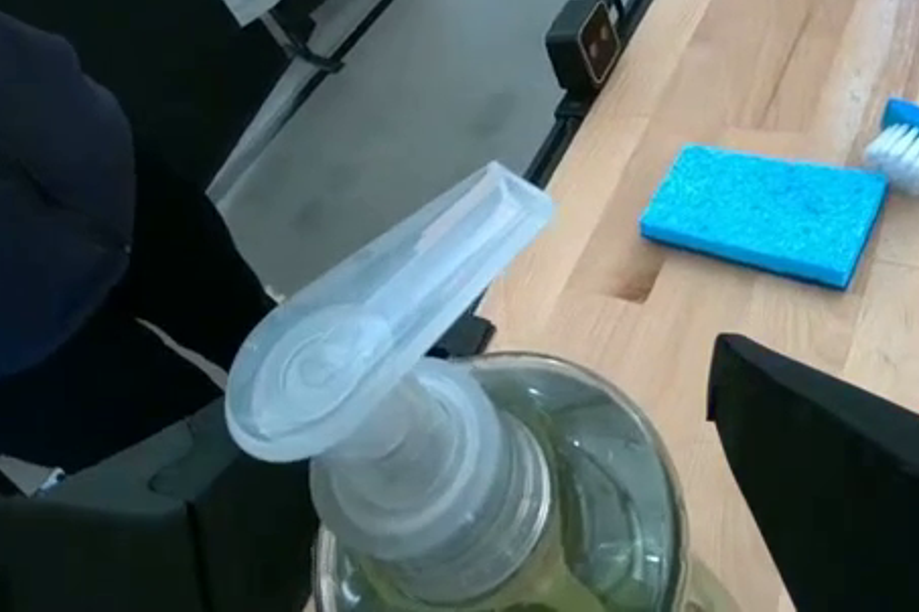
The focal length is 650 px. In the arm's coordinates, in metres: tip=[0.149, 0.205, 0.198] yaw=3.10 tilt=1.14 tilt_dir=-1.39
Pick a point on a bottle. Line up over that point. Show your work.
Bottle: pixel (498, 491)
Where the gripper would land: (529, 373)
Error right in the image ≈ -0.001 m
Error up in the image ≈ -0.026 m
Image right, in the arm's axes = (cos(yaw), sin(yaw)) = (cos(3.10), sin(3.10)) = (-0.999, 0.042)
Image up, in the arm's axes = (-sin(yaw), cos(yaw)) = (-0.042, -0.999)
Move = error right · image right + error up · image up = -0.001 · (-0.999, 0.042) + (-0.026) · (-0.042, -0.999) = (0.002, 0.026) m
New position = tip + move = (0.149, 0.205) + (0.002, 0.026) = (0.151, 0.231) m
Distance to move = √(0.002² + 0.026²) = 0.026 m
Lined up to begin with (within 0.02 m)? 0.026 ≥ 0.02, so no
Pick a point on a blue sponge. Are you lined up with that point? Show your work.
Blue sponge: pixel (775, 215)
Where the gripper would land: (529, 373)
Error right in the image ≈ 0.076 m
Error up in the image ≈ 0.168 m
Image right, in the arm's axes = (cos(yaw), sin(yaw)) = (cos(3.10), sin(3.10)) = (-0.999, 0.042)
Image up, in the arm's axes = (-sin(yaw), cos(yaw)) = (-0.042, -0.999)
Move = error right · image right + error up · image up = 0.076 · (-0.999, 0.042) + 0.168 · (-0.042, -0.999) = (-0.083, -0.165) m
New position = tip + move = (0.149, 0.205) + (-0.083, -0.165) = (0.066, 0.040) m
Distance to move = √((-0.083)² + (-0.165)²) = 0.185 m
Lined up (within 0.02 m)? 0.185 ≥ 0.02, so no
